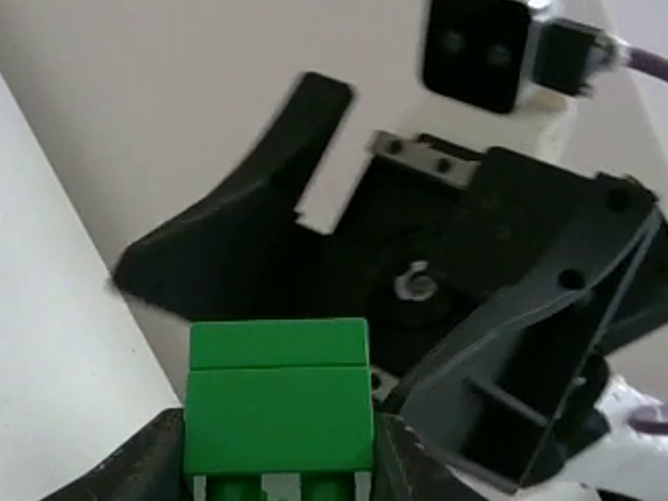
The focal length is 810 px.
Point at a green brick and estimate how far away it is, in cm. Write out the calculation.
Pixel: (219, 343)
Endpoints: (190, 346), (365, 343)
Apparent size = sqrt((365 - 190)^2 + (346 - 343)^2) = 175 px
Actual size: about 3.1 cm
Distance = focal length * actual size / apparent size = 810 * 3.1 / 175 = 14.3 cm
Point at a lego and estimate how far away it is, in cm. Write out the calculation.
Pixel: (277, 405)
Endpoints: (188, 432), (372, 432)
Apparent size = 372 - 188 = 184 px
Actual size: about 3.1 cm
Distance = focal length * actual size / apparent size = 810 * 3.1 / 184 = 13.6 cm
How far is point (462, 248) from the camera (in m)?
0.269
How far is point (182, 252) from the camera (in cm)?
24.0
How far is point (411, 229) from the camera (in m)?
0.292
